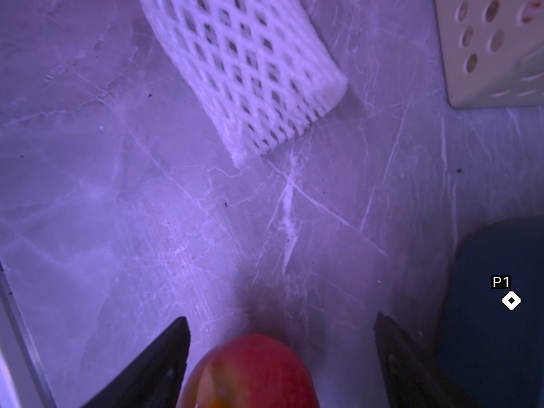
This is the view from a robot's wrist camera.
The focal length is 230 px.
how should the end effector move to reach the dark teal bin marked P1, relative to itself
Right: 0.087 m, up: 0.016 m, forward: 0.001 m
